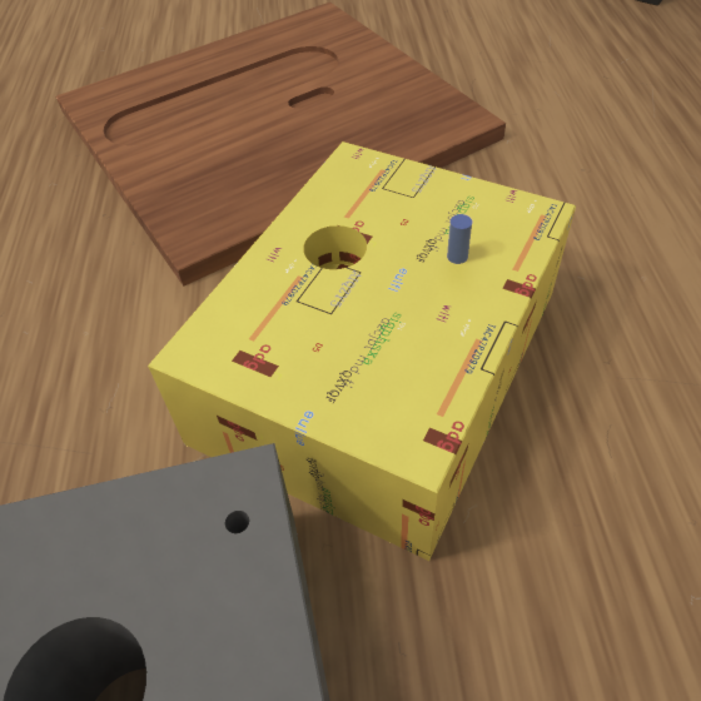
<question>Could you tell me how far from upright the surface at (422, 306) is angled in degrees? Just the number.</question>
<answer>90</answer>
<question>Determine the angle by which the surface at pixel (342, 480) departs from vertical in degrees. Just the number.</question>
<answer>0</answer>
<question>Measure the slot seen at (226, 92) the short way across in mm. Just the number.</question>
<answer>39</answer>
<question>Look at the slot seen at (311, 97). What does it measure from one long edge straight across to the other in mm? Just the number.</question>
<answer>12</answer>
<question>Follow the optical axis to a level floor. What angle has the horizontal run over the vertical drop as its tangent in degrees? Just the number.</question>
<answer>38</answer>
